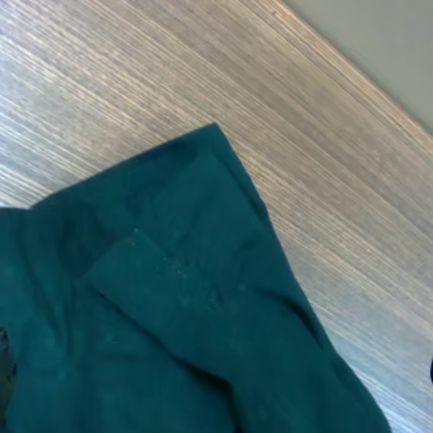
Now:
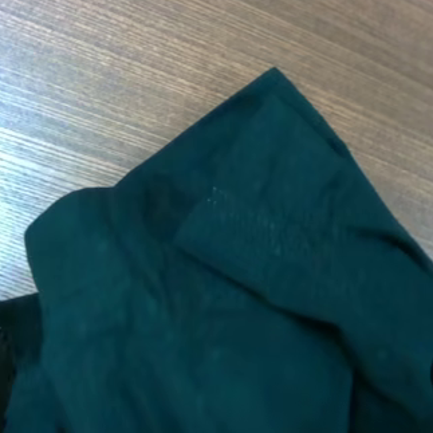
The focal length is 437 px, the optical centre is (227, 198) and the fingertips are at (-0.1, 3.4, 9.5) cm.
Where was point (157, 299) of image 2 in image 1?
[56, 334]
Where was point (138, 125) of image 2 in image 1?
[71, 148]
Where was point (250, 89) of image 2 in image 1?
[188, 137]
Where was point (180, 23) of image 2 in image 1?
[133, 58]
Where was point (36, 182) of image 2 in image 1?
out of view
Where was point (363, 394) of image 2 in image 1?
out of view
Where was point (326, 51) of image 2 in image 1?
[264, 116]
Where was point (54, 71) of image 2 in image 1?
out of view
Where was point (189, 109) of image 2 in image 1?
[125, 143]
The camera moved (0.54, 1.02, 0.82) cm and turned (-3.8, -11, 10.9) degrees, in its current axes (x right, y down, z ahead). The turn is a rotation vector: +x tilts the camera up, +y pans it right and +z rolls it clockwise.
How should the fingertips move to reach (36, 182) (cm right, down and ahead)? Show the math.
In image 1: out of view, so can't triangulate
Estimated depth ≈ 23.6 cm
Right of the camera = (x - centre x) × depth / focal length = (36 - 227) × 23.6 / 437 = -10.3 cm
Down from the camera = (y - centre y) × depth / focal length = (182 - 198) × 23.6 / 437 = -0.9 cm
From the fingertips = (right, down, depth) - fingertips = (-10.3, -0.9, 23.6) - (-0.1, 3.4, 9.5) = (-10.2, -4.3, 14.1) cm
Between the fingers? no
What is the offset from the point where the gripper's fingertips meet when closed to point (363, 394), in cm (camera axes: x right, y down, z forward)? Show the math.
In image 1: out of view, so can't triangulate
Estimated depth ≈ 23.8 cm
Right of the camera ≈ 7.5 cm
Down from the camera ≈ 10.8 cm
From the fingertips = (right, down, depth) - fingertips = (7.5, 10.8, 23.8) - (-0.1, 3.4, 9.5) = (7.6, 7.4, 14.3) cm
Between the fingers? no
